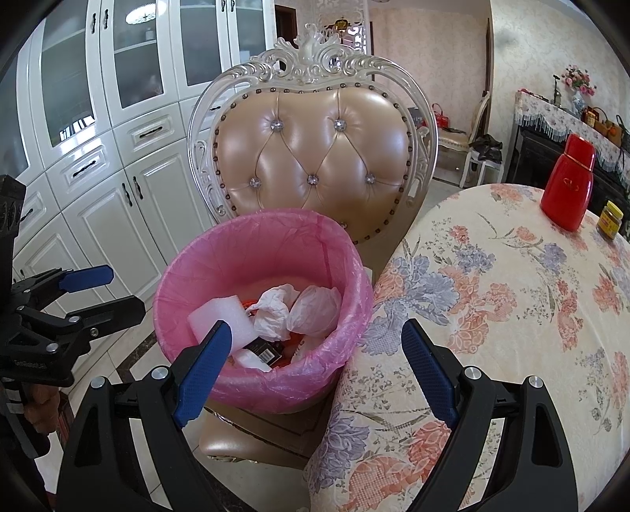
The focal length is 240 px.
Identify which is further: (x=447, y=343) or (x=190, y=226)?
(x=190, y=226)

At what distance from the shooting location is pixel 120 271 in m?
0.959

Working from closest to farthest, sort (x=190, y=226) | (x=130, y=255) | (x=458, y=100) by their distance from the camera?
(x=130, y=255)
(x=190, y=226)
(x=458, y=100)

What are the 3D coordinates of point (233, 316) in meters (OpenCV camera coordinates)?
(-0.103, 0.069, 0.283)

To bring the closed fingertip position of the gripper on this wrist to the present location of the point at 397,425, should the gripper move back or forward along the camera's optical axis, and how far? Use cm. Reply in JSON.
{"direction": "forward", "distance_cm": 3.3}

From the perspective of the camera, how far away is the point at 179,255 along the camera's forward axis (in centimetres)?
28.1

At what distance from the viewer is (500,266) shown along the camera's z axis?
290mm

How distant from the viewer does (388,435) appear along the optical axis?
15.7cm

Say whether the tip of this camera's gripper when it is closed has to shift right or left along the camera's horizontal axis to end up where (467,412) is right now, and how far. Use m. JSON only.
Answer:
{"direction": "right", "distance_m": 0.042}

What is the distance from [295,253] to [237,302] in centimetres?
11.1

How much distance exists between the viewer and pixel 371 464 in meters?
0.139

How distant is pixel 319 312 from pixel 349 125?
1.177ft

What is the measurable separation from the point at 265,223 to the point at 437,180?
258.2 cm

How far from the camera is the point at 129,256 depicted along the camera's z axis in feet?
3.239

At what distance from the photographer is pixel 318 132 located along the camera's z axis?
1.396ft

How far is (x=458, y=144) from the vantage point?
6.619 ft

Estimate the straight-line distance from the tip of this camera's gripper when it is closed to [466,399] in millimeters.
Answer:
86

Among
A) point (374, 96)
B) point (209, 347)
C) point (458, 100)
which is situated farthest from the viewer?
point (458, 100)

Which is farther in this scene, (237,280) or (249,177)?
(249,177)

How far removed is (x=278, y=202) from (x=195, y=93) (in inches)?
41.40

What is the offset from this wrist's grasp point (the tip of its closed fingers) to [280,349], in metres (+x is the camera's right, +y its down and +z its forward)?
(-0.052, 0.087, 0.192)

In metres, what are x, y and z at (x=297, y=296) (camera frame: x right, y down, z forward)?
(-0.027, 0.050, 0.334)

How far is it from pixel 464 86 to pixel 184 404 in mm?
4099

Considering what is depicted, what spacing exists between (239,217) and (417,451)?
0.345 m

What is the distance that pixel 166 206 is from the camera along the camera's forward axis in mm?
1100

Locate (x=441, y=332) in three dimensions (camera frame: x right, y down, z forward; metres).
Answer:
(0.132, 0.076, 0.226)

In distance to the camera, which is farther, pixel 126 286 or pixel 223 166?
pixel 126 286
